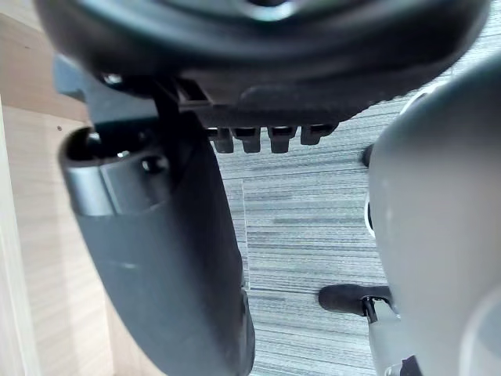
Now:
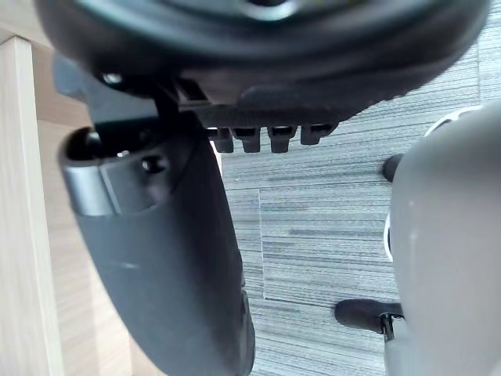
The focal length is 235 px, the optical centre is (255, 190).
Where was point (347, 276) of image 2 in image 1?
[329, 263]
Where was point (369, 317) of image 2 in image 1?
[352, 301]
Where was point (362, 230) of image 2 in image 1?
[344, 217]
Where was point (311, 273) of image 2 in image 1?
[295, 261]
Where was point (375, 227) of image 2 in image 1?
[356, 214]
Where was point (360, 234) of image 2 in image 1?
[342, 221]
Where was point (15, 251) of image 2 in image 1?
out of view
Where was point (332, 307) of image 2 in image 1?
[315, 293]
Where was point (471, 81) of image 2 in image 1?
hidden
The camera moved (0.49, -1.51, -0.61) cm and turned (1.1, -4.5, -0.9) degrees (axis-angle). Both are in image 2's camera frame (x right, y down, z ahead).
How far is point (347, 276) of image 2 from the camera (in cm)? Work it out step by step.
Same point in image 1: (329, 263)
Lens distortion: small
With the camera's turn undone = (329, 263) rotated by (-1.1, 4.5, 0.9) degrees = (349, 271)
Parallax in y = 271 - 276 = -5 px, too small to triangulate
Depth: about 58.8 cm
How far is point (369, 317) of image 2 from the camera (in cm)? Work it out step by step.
Same point in image 1: (352, 301)
Lens distortion: small
With the camera's turn undone = (352, 301) rotated by (-1.1, 4.5, 0.9) degrees = (374, 313)
Parallax in x = 374 - 369 = 5 px, too small to triangulate
Depth: about 57.0 cm
